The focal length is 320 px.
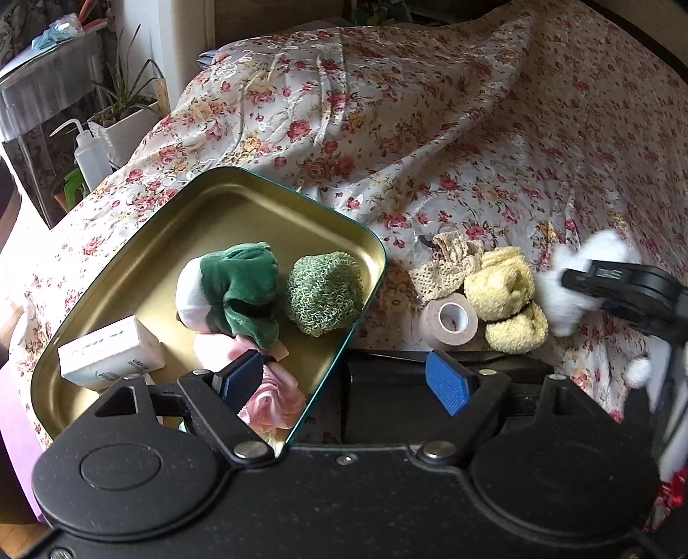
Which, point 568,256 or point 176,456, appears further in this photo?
point 568,256

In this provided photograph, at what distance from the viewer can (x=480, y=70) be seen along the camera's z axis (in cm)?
43.9

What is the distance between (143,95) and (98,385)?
571 millimetres

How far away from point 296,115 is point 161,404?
0.33 metres

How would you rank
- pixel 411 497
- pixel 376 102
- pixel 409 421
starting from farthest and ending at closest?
pixel 376 102 → pixel 409 421 → pixel 411 497

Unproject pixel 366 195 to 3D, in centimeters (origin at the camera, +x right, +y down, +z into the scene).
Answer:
(2.0, -8.7, 32.3)

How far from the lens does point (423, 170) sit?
36.1 centimetres

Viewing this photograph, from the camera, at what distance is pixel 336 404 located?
23.2 centimetres

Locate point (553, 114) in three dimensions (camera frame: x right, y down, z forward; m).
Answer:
(0.452, -0.361, 0.525)

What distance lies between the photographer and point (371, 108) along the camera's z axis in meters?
0.32

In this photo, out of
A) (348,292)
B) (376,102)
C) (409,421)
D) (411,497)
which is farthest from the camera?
(376,102)

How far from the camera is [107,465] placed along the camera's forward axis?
0.143ft

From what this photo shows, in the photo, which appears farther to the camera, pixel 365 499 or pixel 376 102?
pixel 376 102

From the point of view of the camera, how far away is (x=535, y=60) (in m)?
0.55

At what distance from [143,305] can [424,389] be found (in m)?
0.24

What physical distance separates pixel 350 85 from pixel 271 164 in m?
0.13

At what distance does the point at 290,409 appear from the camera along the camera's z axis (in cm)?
19.3

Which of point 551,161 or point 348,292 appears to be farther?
point 551,161

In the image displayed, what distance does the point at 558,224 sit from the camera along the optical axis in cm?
34.3

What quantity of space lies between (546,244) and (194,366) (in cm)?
38.8

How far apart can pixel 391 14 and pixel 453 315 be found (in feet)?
2.73

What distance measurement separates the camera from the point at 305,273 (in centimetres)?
22.6

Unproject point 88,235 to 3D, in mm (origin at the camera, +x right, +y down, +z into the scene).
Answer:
(-298, -51, 277)
